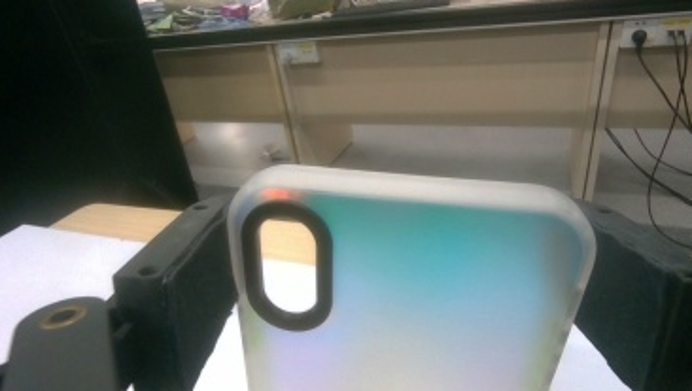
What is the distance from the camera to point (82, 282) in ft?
1.511

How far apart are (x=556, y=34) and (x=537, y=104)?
24.1 centimetres

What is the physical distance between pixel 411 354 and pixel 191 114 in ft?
6.860

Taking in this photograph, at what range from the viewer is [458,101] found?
152.4cm

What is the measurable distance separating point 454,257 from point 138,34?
57.13 inches

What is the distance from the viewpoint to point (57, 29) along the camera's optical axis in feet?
4.235

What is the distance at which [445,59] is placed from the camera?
145.9 centimetres

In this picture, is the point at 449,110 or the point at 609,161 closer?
the point at 449,110

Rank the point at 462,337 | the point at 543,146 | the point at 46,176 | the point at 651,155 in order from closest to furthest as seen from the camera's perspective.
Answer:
the point at 462,337 < the point at 46,176 < the point at 651,155 < the point at 543,146

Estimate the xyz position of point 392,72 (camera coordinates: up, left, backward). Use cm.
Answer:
(46.8, -17.7, -155.3)

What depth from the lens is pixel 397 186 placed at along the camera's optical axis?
0.076 metres

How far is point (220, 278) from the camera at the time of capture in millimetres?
88

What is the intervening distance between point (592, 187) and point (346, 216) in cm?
171.8

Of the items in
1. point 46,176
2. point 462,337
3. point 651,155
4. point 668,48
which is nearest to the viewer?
point 462,337

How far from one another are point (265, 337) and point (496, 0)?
4.903 ft

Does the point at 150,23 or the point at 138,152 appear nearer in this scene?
the point at 138,152

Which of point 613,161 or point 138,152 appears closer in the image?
point 138,152

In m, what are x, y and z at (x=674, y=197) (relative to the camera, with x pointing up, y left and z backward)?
(-0.007, -1.239, -1.506)

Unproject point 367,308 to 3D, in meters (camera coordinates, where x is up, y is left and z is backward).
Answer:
(-0.024, -0.005, -0.086)

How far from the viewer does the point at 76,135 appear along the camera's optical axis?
1.414 metres

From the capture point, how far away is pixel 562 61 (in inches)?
52.14

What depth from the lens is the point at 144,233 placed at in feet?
1.854
